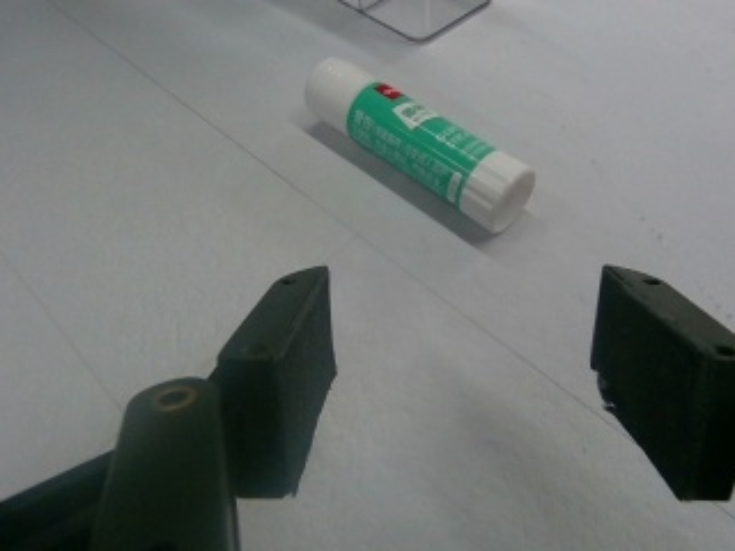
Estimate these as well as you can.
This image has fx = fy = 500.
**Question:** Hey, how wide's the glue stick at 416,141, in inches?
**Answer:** ~1 in

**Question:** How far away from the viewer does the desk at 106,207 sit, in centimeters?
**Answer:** ~19 cm

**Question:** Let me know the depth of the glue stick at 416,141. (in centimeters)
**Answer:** ~18 cm

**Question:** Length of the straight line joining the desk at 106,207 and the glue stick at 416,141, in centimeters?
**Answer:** ~12 cm

